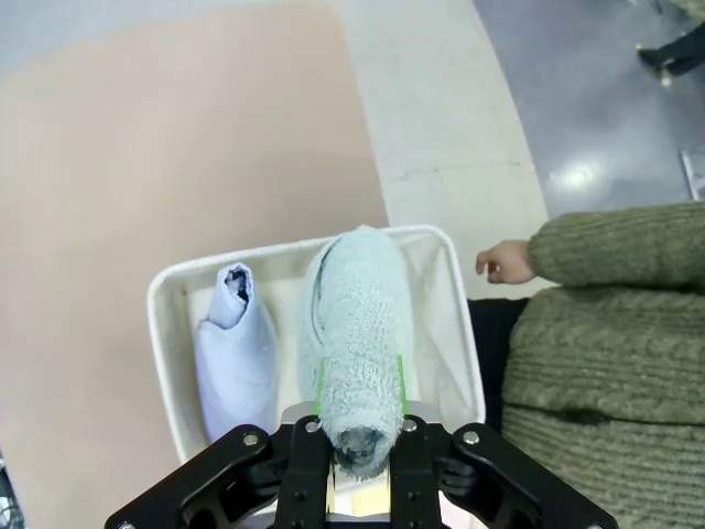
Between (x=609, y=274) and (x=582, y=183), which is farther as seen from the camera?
(x=582, y=183)

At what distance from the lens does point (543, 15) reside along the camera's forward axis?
6.131 ft

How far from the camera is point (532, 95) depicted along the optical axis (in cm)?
172.1

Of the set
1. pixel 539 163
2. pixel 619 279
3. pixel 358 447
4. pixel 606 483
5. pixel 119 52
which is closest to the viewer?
pixel 358 447

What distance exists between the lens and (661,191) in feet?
6.300

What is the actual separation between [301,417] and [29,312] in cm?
48.8

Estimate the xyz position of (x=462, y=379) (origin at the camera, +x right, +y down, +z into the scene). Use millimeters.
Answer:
(111, 106, 388)

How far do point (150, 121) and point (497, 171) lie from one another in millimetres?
1450

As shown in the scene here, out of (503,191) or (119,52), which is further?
(503,191)

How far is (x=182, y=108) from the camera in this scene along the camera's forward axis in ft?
1.530

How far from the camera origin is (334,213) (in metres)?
0.493

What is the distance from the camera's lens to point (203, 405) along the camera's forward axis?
367 mm

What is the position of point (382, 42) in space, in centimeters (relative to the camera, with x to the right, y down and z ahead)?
(12.8, -101.2, 153.8)

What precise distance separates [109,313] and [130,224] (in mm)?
112

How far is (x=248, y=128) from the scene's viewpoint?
19.03 inches

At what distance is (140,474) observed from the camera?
40.2 cm

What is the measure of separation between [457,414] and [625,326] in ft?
0.706

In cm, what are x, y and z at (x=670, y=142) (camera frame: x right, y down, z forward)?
(219.5, -91.6, 203.4)

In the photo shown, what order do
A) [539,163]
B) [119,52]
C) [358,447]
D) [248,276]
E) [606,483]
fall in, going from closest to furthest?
[358,447], [248,276], [606,483], [119,52], [539,163]

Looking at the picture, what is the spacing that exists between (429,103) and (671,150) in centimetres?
193.3

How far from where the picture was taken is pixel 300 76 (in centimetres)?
50.8

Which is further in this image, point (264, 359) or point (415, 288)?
point (415, 288)
